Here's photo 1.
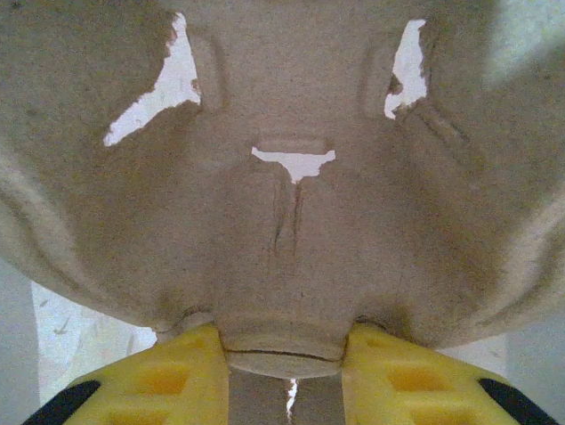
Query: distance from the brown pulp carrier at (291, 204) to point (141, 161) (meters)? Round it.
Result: About 0.04 meters
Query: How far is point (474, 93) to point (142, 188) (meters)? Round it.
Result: About 0.08 meters
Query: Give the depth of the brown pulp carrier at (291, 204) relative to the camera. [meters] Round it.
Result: About 0.10 meters
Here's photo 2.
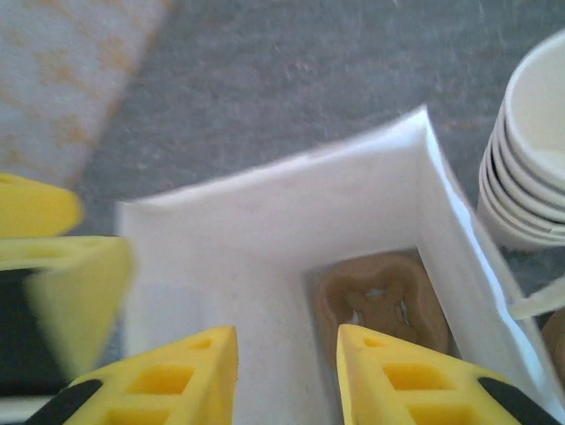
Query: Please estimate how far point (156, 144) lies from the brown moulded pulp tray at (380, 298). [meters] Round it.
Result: About 0.38 meters
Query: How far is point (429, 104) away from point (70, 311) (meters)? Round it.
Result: About 0.39 meters
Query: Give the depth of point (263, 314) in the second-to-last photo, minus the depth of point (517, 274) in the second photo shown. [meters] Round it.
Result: -0.22 meters
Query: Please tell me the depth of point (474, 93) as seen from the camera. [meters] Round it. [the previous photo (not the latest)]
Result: About 0.07 meters
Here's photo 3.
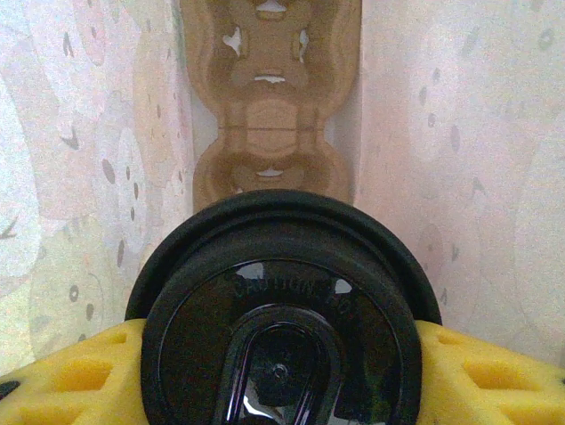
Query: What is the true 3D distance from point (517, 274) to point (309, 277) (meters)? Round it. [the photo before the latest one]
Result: About 0.19 meters
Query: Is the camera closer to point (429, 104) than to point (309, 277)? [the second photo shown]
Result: No
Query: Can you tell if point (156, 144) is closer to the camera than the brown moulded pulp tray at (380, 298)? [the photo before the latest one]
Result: No
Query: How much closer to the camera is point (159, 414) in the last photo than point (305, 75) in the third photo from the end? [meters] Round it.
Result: 0.02 meters
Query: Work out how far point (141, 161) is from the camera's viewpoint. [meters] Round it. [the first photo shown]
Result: About 0.09 meters
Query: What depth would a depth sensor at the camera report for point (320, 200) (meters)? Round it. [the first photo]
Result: About 0.10 meters
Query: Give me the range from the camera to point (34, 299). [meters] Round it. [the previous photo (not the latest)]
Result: About 0.08 meters
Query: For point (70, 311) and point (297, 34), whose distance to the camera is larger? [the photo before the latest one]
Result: Point (297, 34)
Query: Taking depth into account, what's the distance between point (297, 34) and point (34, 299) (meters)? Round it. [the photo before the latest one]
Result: About 0.49 meters
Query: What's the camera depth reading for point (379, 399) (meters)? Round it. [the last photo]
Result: About 0.08 meters
